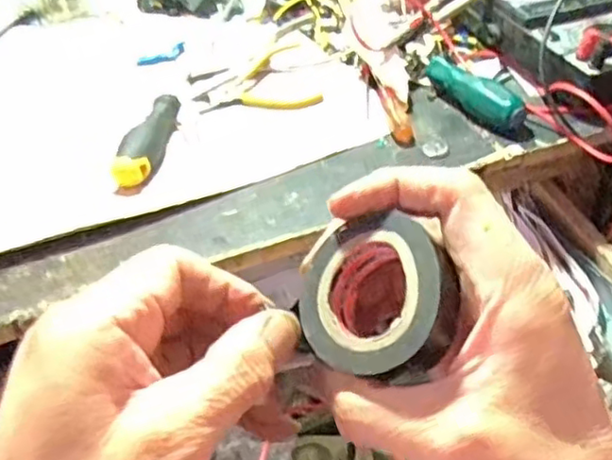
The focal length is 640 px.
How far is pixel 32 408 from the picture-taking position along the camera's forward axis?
0.181 m

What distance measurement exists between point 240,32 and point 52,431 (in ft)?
1.618

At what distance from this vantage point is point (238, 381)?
20.4 centimetres

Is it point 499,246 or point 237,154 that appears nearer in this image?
point 499,246

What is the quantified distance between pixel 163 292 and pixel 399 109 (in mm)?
318

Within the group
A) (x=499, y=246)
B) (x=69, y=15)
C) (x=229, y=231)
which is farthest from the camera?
(x=69, y=15)

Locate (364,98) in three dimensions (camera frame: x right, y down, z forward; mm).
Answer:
(47, -106, 516)

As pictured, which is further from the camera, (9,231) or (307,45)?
(307,45)

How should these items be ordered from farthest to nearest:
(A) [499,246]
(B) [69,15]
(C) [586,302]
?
(B) [69,15] → (C) [586,302] → (A) [499,246]

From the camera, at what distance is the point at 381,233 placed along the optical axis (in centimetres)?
22.9

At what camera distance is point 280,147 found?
492 millimetres

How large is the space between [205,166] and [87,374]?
306 mm

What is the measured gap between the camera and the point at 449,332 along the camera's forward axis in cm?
22.6

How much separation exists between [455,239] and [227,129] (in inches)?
12.70

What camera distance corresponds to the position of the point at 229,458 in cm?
44.5

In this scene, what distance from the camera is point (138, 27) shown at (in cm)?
64.1

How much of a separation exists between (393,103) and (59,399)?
36.8cm

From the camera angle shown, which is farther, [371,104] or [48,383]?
[371,104]

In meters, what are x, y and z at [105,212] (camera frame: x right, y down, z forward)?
(-0.138, -0.012, 0.443)

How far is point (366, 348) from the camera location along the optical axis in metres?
0.217

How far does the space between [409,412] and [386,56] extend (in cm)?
36.2

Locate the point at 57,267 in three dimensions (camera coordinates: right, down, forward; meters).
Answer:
(-0.158, 0.024, 0.410)

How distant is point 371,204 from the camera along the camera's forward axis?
23.1cm
